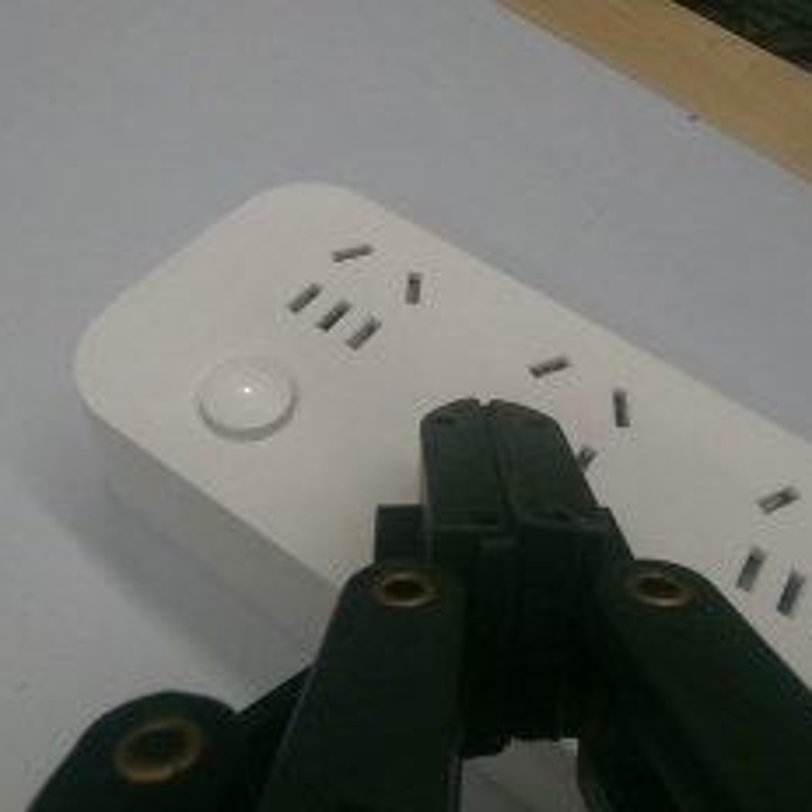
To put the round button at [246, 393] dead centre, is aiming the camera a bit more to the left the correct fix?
yes
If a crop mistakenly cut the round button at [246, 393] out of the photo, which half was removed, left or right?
left
